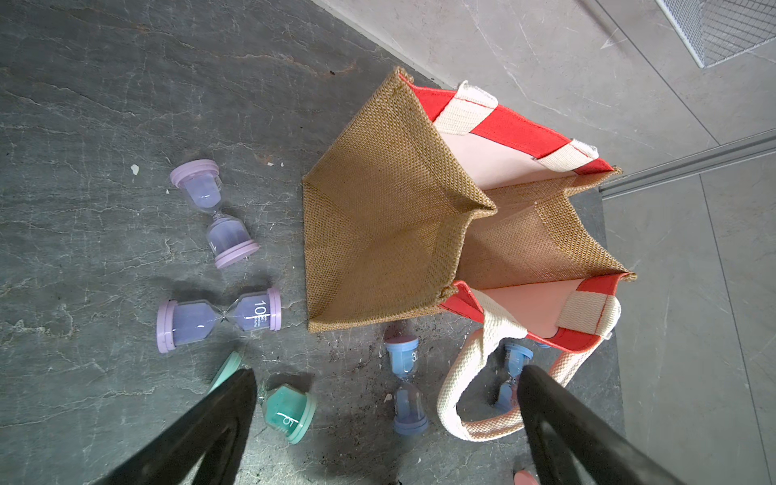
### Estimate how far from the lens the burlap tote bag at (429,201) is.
19.2 centimeters

